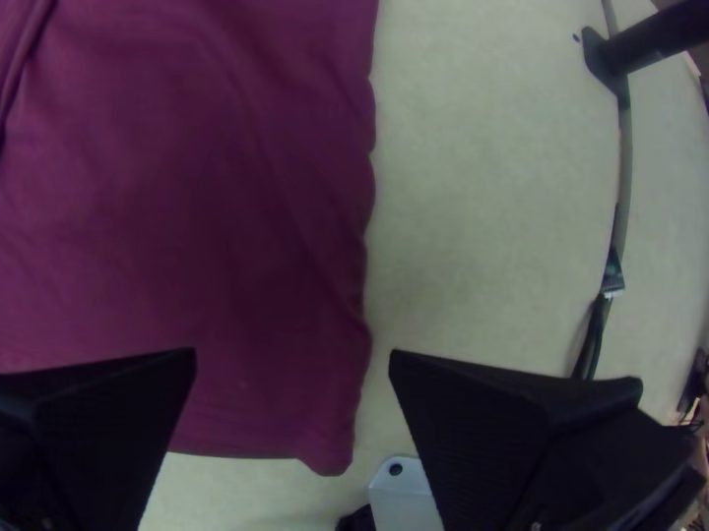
Question: What's the camera's distance to the spot at x=133, y=325, in centimetres? Digits only.
Answer: 13.5

Question: Give the depth of the spot at x=305, y=309 relative to the camera. (in centimetres) Digits only.
Answer: 14.7

Question: Find the depth of the spot at x=235, y=23. (in centimetres) Digits only.
Answer: 12.6

